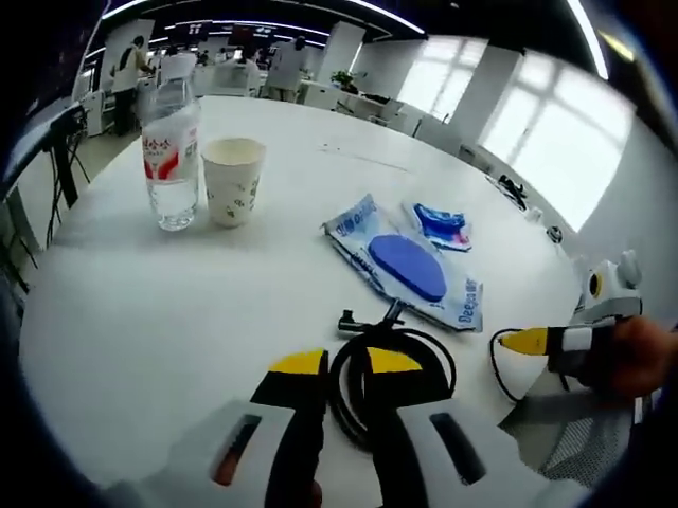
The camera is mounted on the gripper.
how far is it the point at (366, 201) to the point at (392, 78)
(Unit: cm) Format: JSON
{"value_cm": 538.2}

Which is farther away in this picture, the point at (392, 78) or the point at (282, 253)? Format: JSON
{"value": "point at (392, 78)"}

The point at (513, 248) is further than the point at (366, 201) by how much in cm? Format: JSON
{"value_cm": 20.6}

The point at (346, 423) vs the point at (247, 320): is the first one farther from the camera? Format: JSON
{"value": false}

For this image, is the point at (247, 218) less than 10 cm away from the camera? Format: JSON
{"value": false}

